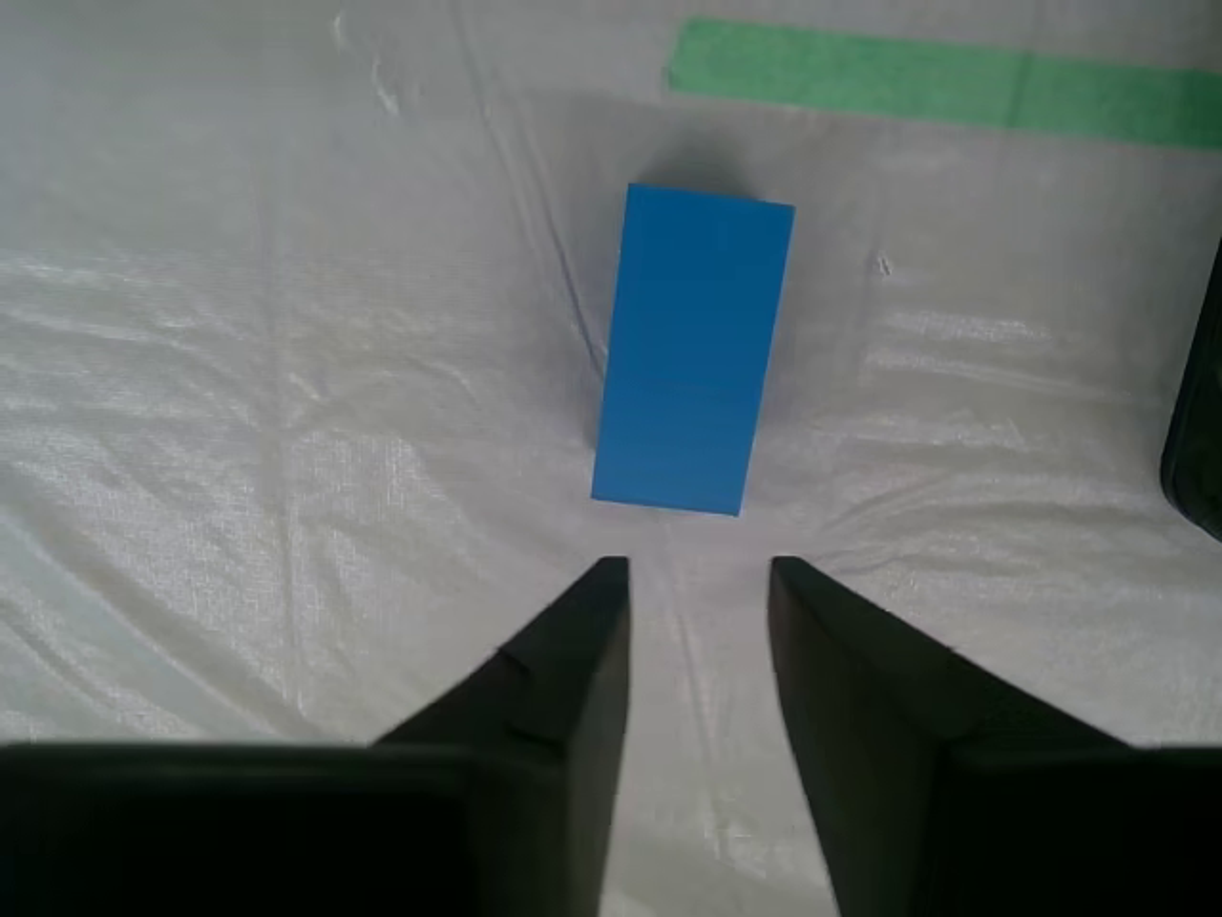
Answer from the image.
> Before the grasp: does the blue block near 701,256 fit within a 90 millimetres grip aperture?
yes
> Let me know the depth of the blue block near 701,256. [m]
roughly 0.179 metres
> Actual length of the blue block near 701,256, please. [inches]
roughly 3.1 inches
